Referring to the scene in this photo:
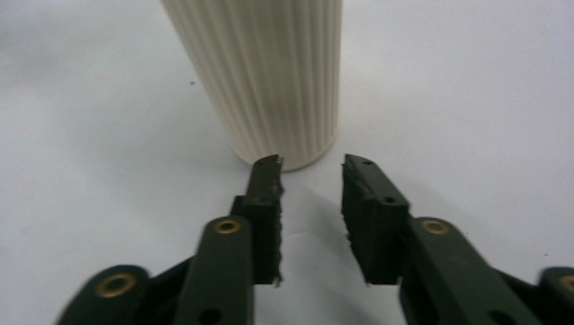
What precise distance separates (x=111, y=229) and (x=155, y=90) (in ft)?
0.276

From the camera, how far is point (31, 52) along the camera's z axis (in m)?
0.208

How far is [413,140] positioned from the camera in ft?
0.453

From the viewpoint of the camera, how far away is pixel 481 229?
0.379 ft

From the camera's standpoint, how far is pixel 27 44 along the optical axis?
214 mm

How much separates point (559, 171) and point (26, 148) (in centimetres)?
26.5

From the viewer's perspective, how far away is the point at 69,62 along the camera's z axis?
19.7cm

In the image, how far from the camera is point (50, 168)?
0.155 m

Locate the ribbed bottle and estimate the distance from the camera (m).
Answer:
[271, 75], 0.089 m

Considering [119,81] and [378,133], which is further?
[119,81]

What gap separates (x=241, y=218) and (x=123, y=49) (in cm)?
18.2

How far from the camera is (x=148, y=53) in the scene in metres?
0.192

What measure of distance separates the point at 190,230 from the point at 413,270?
0.095m

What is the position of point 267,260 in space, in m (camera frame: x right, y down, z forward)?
(-0.005, 0.026, 0.076)

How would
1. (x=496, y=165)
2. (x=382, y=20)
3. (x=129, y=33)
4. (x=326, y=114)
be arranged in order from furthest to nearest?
(x=129, y=33), (x=382, y=20), (x=496, y=165), (x=326, y=114)

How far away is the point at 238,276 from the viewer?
0.055 meters

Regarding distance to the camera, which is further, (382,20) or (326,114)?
(382,20)

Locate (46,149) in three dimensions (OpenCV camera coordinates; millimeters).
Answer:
(-133, -7, 162)
